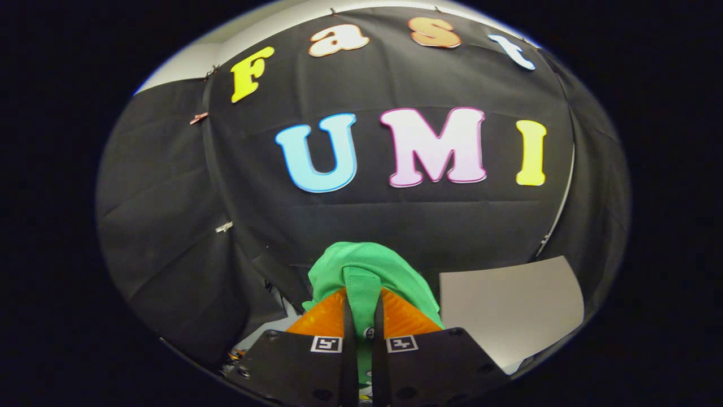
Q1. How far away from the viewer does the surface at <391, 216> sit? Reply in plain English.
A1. The range from the camera to the surface at <391, 216> is 70.9 cm.

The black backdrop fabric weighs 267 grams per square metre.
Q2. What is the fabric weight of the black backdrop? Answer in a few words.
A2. 267 grams per square metre

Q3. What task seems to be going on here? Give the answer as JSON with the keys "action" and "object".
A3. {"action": "handling with a gripper", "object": "green cloth"}

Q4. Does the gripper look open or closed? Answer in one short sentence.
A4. The gripper looks closed or nearly closed.

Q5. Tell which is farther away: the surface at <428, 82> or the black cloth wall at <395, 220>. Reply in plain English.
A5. Between the surface at <428, 82> and the black cloth wall at <395, 220>, the greater distance from the camera belongs to the black cloth wall at <395, 220>.

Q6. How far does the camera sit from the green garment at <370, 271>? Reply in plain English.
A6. The distance from the camera to the green garment at <370, 271> is 14.3 cm.

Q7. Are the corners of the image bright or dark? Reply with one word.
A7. Dark

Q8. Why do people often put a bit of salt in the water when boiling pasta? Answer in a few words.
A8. To season the pasta

